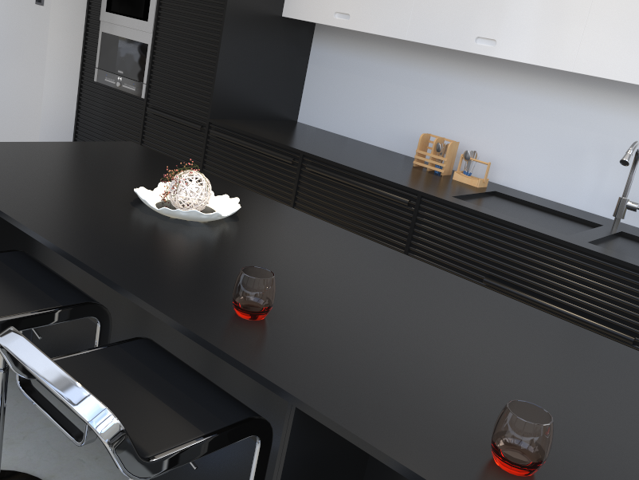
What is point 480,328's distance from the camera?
1828mm

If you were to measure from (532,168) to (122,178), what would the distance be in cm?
229

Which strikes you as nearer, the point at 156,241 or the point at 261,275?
the point at 261,275

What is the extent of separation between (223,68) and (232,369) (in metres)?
2.67

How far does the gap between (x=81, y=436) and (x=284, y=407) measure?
62 cm

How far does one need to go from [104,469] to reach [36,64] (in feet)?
11.4

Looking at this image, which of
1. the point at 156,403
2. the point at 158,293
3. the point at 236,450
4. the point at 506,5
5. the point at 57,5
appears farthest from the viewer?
the point at 57,5

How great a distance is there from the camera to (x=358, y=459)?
1597 millimetres

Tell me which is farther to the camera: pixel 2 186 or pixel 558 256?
pixel 558 256

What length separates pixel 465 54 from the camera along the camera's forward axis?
4013 millimetres

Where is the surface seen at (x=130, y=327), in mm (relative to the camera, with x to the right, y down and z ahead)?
(-584, 269, 2169)

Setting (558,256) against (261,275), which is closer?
(261,275)

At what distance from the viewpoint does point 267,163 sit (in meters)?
3.96

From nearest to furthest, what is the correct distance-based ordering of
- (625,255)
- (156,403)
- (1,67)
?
(156,403) → (625,255) → (1,67)

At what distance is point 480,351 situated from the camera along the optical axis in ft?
5.55

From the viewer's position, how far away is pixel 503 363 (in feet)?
5.41

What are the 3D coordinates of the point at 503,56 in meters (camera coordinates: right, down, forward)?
(0.91, -0.91, 3.52)

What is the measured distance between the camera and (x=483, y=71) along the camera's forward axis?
396 cm

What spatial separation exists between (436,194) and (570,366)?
1729 millimetres

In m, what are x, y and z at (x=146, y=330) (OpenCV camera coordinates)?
(-0.52, 0.27, 2.12)

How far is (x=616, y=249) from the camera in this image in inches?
121

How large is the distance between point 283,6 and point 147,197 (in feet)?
8.09

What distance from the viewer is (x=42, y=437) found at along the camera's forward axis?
7.92 feet
